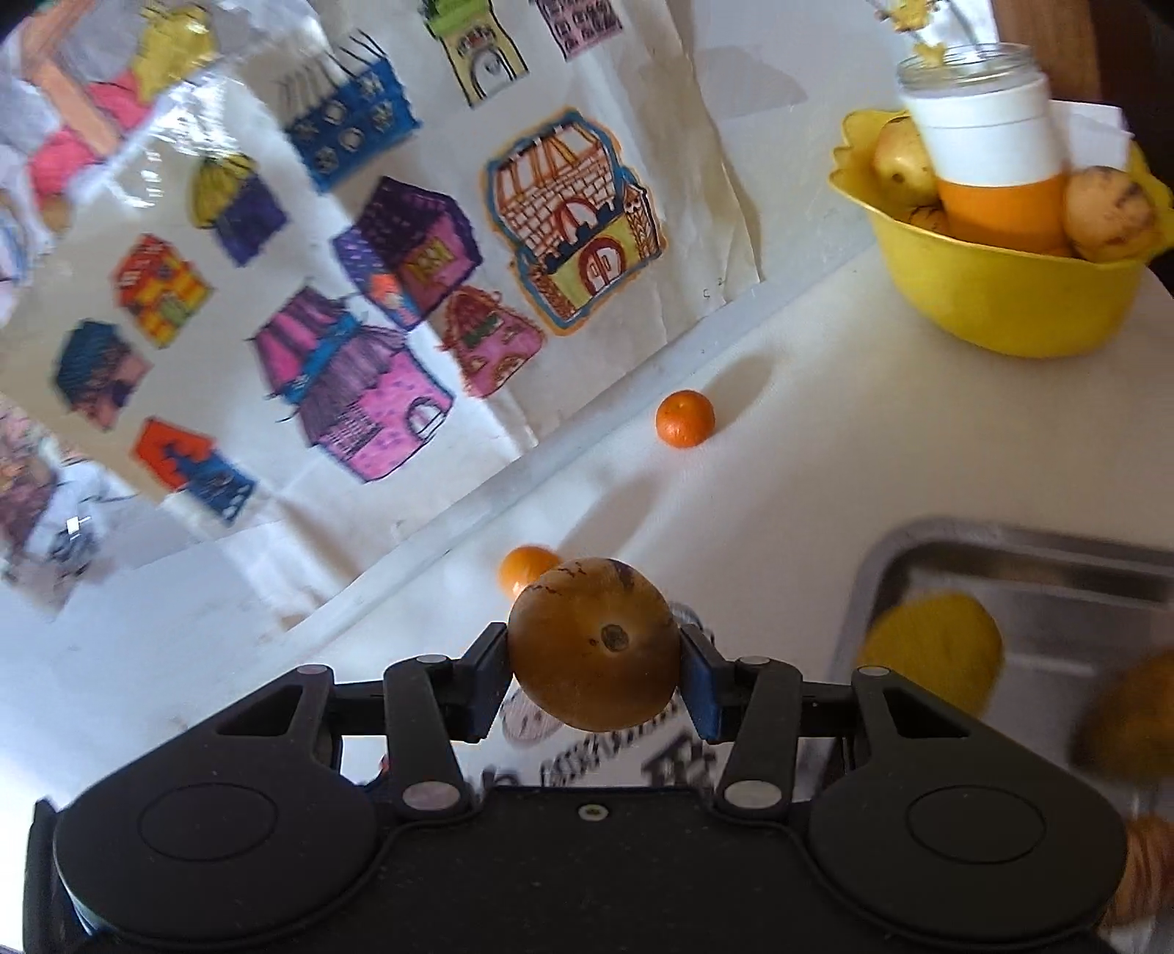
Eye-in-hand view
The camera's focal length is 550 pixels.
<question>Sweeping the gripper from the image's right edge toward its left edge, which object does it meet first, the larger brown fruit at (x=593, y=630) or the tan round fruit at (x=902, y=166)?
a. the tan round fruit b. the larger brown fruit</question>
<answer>a.</answer>
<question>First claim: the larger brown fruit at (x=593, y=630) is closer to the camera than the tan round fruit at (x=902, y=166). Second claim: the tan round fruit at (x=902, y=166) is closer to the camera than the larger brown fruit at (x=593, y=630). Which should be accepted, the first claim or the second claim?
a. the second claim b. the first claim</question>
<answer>b.</answer>
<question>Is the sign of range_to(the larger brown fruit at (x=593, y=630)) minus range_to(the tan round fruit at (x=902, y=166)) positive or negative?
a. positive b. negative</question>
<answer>b.</answer>
